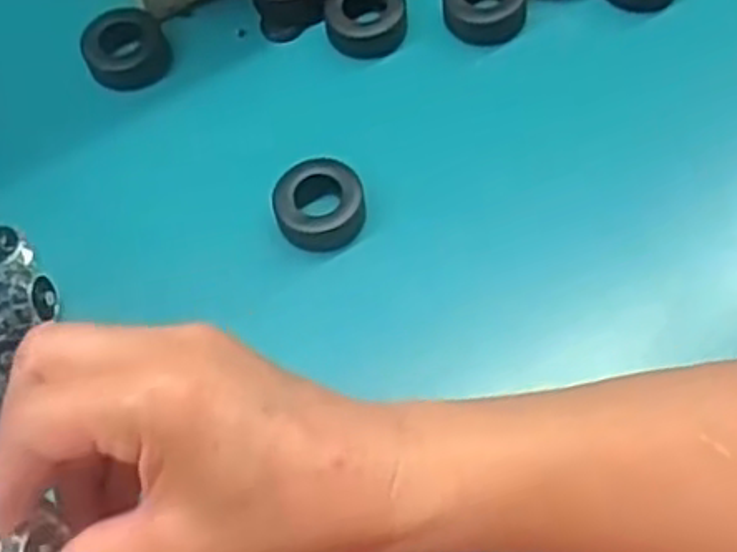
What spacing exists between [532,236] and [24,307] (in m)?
0.212

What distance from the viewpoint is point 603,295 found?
40.6 cm

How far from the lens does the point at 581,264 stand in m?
0.414

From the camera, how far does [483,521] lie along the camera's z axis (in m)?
0.288

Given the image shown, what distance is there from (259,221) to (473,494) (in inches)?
7.45

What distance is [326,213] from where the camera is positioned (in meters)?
0.419

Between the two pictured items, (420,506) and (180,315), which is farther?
(180,315)

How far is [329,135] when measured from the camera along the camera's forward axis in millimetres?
459

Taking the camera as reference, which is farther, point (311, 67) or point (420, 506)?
point (311, 67)

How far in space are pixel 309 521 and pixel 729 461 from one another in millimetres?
127

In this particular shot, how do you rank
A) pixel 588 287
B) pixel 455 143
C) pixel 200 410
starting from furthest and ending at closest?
pixel 455 143, pixel 588 287, pixel 200 410

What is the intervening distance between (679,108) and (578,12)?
2.90 inches

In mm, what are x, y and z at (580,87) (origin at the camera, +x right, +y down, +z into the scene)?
(100, -88, 469)

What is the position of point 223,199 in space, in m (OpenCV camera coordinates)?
(-0.065, -0.034, 0.446)

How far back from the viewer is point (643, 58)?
0.476 metres

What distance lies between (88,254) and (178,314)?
52mm

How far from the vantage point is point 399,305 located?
1.345 ft

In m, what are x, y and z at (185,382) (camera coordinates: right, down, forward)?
(-0.052, 0.030, 0.277)

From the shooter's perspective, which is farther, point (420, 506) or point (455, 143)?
point (455, 143)

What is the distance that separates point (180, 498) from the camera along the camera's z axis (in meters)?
0.279

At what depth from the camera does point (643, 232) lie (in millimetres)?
417

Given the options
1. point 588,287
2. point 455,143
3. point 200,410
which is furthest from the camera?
point 455,143
